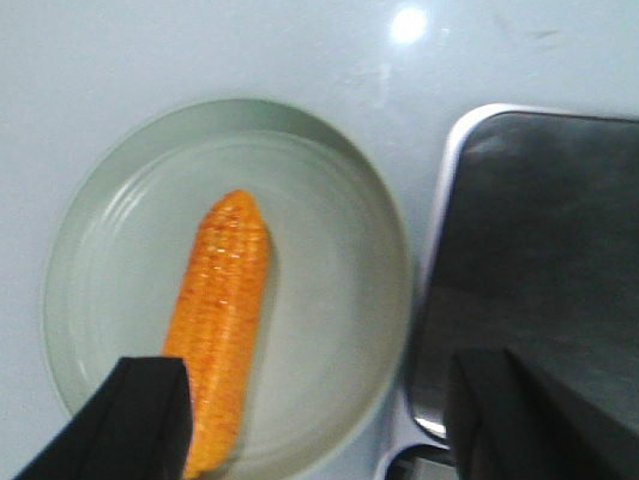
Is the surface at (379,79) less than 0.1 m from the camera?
No
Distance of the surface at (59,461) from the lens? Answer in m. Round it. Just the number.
0.08
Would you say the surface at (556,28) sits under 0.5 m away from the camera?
Yes
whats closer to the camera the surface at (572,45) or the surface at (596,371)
surface at (596,371)
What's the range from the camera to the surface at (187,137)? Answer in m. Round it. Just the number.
0.31
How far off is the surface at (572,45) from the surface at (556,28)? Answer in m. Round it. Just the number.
0.01
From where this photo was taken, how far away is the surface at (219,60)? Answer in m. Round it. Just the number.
0.33
